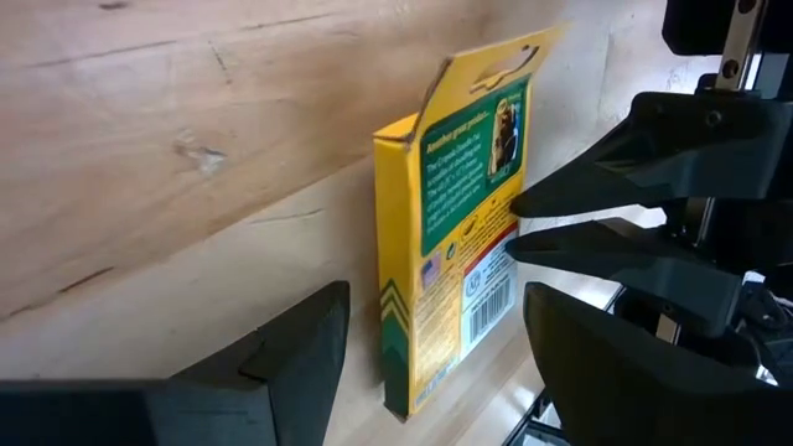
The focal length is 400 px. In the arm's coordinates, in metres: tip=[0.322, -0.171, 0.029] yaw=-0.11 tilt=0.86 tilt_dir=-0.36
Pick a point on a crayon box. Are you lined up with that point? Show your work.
Crayon box: pixel (461, 229)
Spot straight below the gripper: (426, 290)
Gap right in the picture ≈ 0.018 m
Gap up in the picture ≈ 0.011 m
Picture right, in the arm's axes = (cos(yaw), sin(yaw)) = (cos(-0.11), sin(-0.11)) = (0.994, -0.110)
Picture up, in the arm's axes = (-sin(yaw), cos(yaw)) = (0.110, 0.994)
Move = gap right × picture right + gap up × picture up = 0.018 × (0.994, -0.110) + 0.011 × (0.110, 0.994) = (0.019, 0.009) m
New position = tip + move = (0.322, -0.171) + (0.019, 0.009) = (0.341, -0.162) m
Length of the move = √(0.019² + 0.009²) = 0.021 m
Lined up (within 0.02 m)? 0.021 ≥ 0.02, so no
